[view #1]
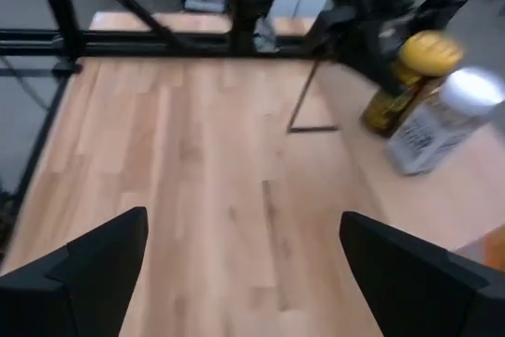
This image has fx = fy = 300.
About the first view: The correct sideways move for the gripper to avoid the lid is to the left.
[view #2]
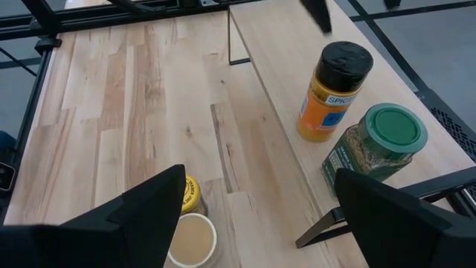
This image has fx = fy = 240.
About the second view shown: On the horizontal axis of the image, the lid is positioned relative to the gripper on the right.
